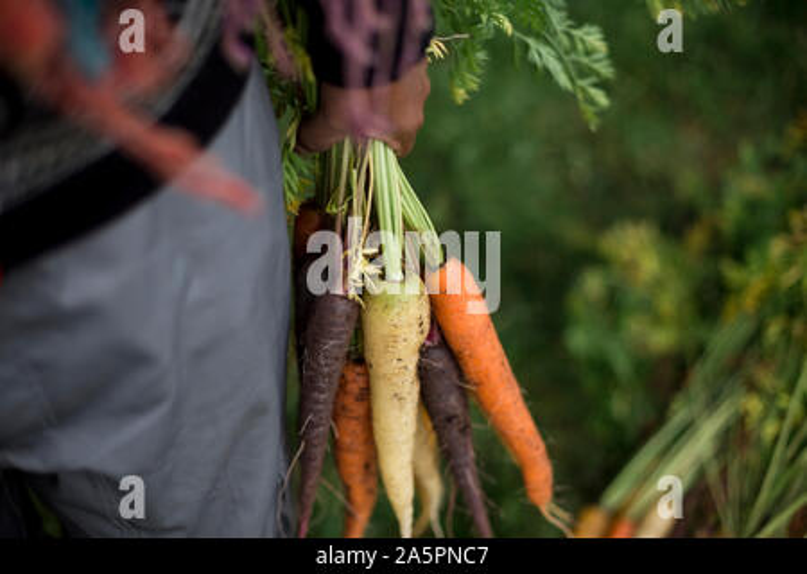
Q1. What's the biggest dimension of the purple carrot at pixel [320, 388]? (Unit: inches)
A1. 6.7

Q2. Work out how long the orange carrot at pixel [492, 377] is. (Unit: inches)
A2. 8.4

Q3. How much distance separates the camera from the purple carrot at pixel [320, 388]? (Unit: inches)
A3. 27.2

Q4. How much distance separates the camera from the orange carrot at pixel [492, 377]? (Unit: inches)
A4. 29.0

